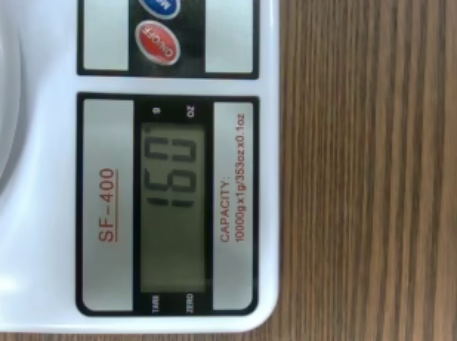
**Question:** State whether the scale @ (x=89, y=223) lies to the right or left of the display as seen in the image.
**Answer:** left

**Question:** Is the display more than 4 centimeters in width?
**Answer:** No.

